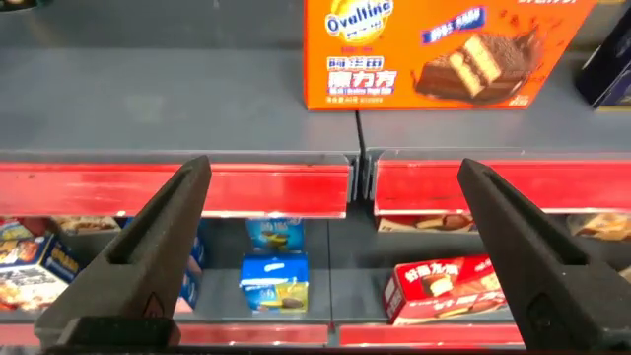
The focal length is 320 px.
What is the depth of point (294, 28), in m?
0.343
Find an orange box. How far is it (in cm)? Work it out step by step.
Location: (401, 53)
Edges: (305, 54), (561, 54)
Span in the image = 561 - 305 = 256 px
Physical span ~ 17.1 cm
Distance = focal length * physical span / span in the image = 320 * 17.1 / 256 = 21.4 cm
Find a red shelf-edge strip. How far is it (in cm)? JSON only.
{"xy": [257, 190], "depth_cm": 22.9}
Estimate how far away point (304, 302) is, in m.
0.526
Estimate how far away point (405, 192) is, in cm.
22.8
